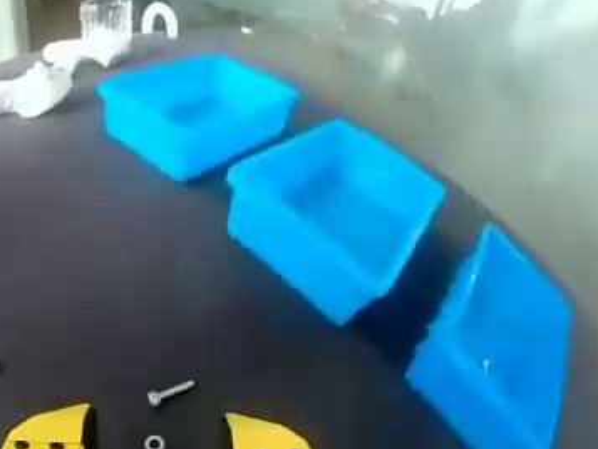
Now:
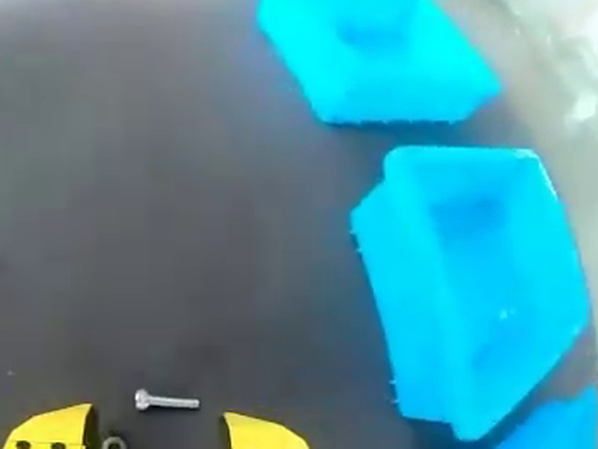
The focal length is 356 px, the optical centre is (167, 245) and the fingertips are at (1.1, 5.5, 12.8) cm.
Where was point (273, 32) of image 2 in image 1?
[123, 137]
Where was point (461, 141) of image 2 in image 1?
[281, 142]
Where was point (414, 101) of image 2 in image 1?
[238, 136]
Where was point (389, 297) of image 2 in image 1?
[280, 260]
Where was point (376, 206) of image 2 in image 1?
[239, 210]
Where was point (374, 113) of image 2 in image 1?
[212, 160]
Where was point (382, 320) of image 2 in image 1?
[287, 279]
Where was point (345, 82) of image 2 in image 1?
[186, 149]
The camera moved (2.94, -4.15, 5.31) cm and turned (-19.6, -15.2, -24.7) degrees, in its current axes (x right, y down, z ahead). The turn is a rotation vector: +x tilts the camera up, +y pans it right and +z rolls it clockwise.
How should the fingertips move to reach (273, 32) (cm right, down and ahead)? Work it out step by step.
Same point in image 1: (123, 137)
Lens distortion: too large to triangulate
Depth by eye ≈ 20.4 cm
Right of the camera ≈ 7.3 cm
Down from the camera ≈ -14.6 cm
Offset = (right, down, depth) − fingertips = (7.3, -14.6, 20.4) − (1.1, 5.5, 12.8) = (6.2, -20.1, 7.6) cm
Would closing now pinch that exact spot? no
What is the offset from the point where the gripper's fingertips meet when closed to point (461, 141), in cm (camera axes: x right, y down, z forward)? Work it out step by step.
Same point in image 1: (281, 142)
Lens distortion: too large to triangulate
Depth by eye ≈ 19.6 cm
Right of the camera ≈ 22.8 cm
Down from the camera ≈ -8.1 cm
Offset = (right, down, depth) − fingertips = (22.8, -8.1, 19.6) − (1.1, 5.5, 12.8) = (21.7, -13.6, 6.8) cm
Would closing now pinch that exact spot? no
